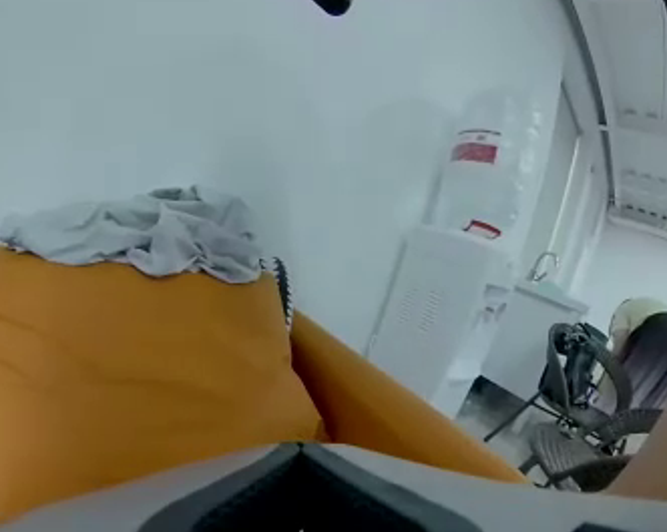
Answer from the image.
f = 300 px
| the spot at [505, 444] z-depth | 1433 millimeters. |
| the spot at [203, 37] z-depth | 494 millimeters. |
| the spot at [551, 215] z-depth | 2306 millimeters. |
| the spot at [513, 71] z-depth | 1214 millimeters. |
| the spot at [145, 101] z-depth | 466 millimeters. |
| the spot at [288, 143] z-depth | 670 millimeters. |
